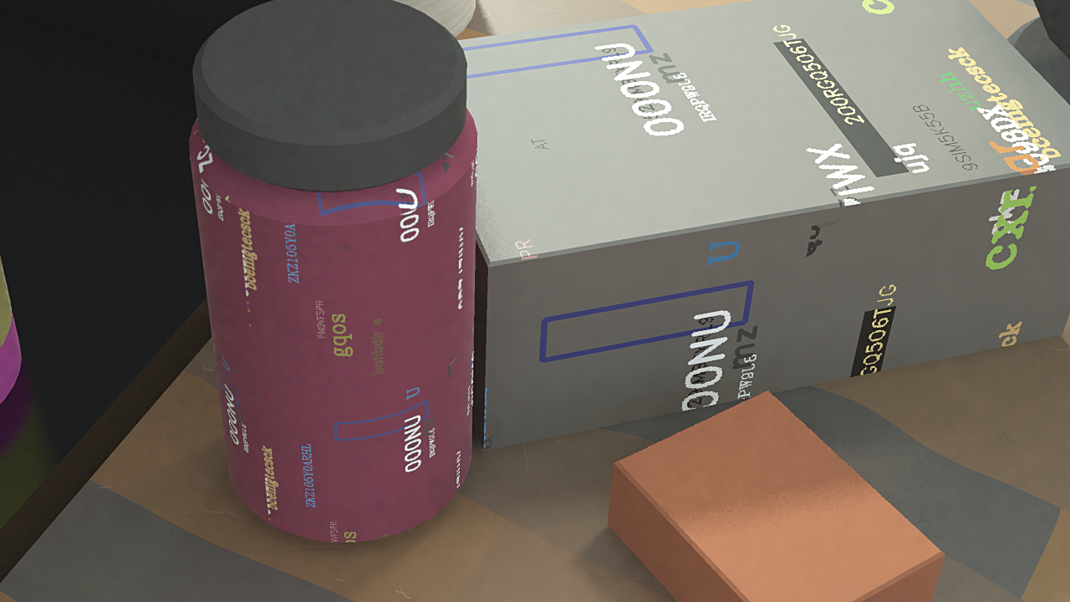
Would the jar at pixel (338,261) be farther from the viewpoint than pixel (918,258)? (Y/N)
N

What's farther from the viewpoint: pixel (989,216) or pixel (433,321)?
pixel (989,216)

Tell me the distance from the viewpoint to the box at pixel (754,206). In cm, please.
40.7

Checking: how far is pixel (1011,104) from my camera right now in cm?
44.6

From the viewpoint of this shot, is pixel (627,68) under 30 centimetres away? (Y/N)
N

